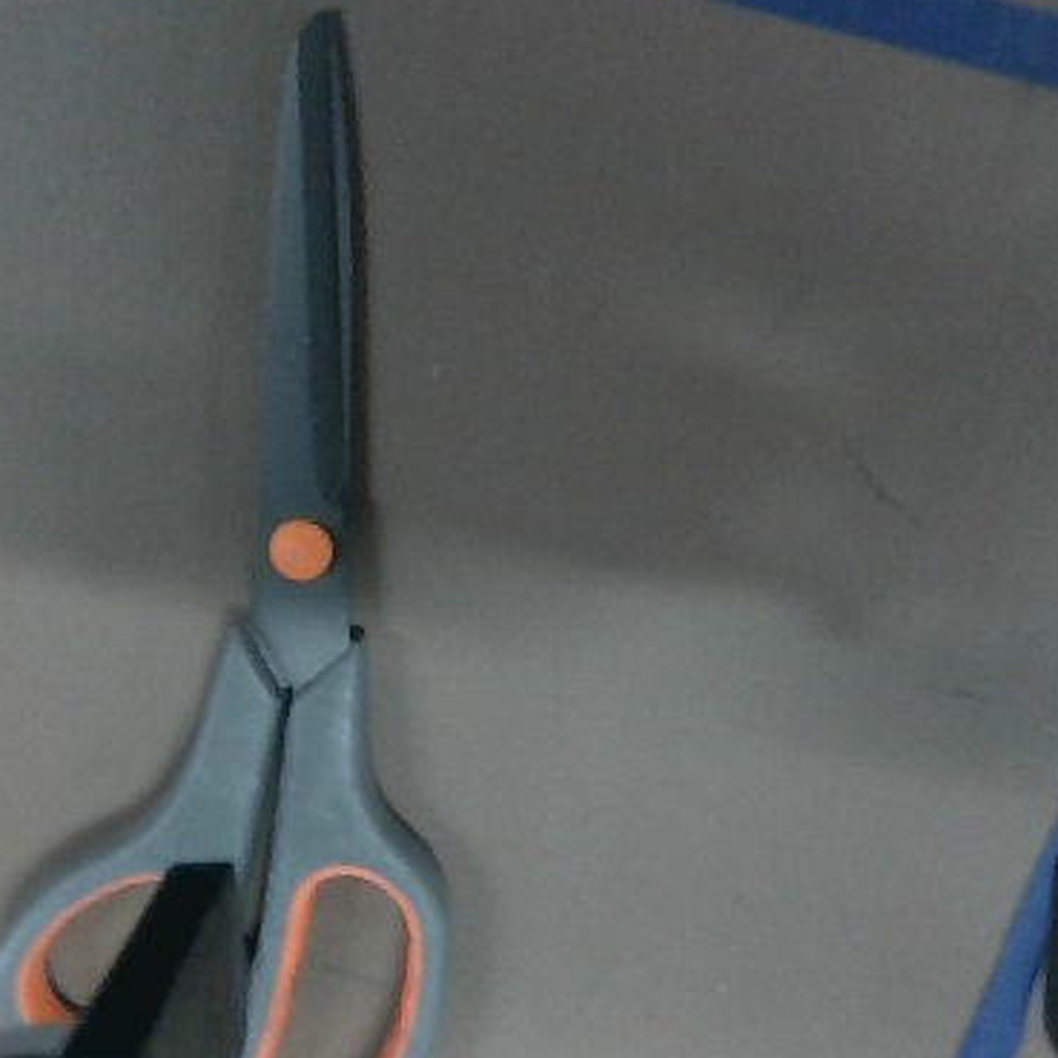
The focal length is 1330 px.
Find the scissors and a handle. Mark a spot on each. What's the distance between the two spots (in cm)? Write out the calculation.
Scissors: pixel (273, 798), depth ≈ 21.3 cm
Handle: pixel (336, 827), depth ≈ 21.2 cm
Difference across the image ≈ 1.1 cm
Depth difference = 21.3 − 21.2 = 0.1 cm
Straight-line distance = √(difference across the image² + depth difference²) = √(1.1² + 0.1²) = 1.1 cm
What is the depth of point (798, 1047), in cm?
22.4
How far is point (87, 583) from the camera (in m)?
0.207
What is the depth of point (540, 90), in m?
0.188
